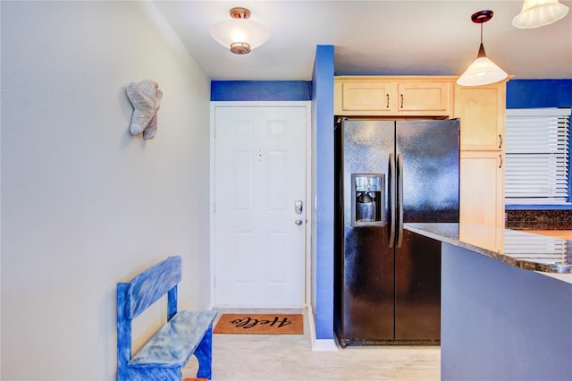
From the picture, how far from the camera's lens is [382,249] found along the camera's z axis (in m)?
2.38

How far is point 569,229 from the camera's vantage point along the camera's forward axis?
2.98 metres

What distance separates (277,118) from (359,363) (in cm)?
227

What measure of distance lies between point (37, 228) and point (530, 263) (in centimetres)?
140

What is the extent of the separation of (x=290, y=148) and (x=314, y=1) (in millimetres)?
1540

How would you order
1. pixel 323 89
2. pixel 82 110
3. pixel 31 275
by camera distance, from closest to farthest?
pixel 31 275
pixel 82 110
pixel 323 89

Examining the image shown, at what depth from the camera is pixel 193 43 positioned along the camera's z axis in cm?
226

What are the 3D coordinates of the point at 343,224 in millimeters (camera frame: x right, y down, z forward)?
(448, 268, 2381)

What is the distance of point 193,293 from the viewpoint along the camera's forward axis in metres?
2.59

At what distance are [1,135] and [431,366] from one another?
8.68ft

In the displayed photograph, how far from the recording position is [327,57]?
91.4 inches

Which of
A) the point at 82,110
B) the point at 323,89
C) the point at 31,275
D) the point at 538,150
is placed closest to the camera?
the point at 31,275

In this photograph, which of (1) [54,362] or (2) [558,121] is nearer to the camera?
(1) [54,362]

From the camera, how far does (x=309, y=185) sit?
10.2 feet

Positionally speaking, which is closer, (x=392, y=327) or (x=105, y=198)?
(x=105, y=198)

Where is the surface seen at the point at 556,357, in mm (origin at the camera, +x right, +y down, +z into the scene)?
(760, 469, 861)

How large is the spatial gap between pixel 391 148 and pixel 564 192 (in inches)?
83.5

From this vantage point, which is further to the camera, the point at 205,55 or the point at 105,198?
the point at 205,55

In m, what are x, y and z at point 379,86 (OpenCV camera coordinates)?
(0.79, -0.88, 2.60)

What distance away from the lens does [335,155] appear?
254 centimetres

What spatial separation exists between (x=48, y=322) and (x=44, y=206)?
15.7 inches

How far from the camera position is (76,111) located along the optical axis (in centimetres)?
115

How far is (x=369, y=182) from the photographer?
2359mm
